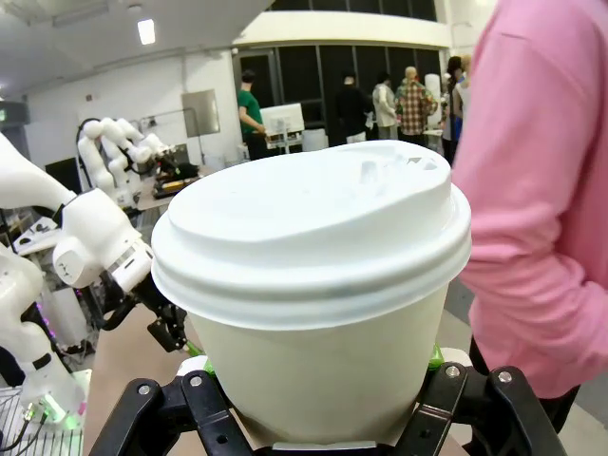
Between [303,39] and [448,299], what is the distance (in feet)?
18.328

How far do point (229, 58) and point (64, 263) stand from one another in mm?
6240

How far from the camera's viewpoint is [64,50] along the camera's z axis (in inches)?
121.19

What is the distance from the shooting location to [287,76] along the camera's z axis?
6.054 m

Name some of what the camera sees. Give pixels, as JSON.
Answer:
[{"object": "cup", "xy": [313, 286]}]

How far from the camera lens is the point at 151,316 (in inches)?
33.40

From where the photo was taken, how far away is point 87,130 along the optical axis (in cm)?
172.7

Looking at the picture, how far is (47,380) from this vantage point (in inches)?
24.54

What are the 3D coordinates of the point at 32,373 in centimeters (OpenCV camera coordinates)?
(-65.1, 33.0, 59.6)

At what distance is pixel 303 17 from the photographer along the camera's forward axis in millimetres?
5655

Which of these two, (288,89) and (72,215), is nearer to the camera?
(72,215)

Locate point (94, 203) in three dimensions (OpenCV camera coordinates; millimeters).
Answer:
(-334, -52, 481)

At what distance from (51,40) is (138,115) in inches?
109.30

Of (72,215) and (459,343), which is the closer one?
(72,215)

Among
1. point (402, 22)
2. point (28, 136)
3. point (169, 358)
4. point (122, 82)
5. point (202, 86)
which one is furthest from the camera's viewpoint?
point (402, 22)

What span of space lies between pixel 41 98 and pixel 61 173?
12.343 ft

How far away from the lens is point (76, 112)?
15.840 ft

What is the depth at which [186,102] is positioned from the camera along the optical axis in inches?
220.36
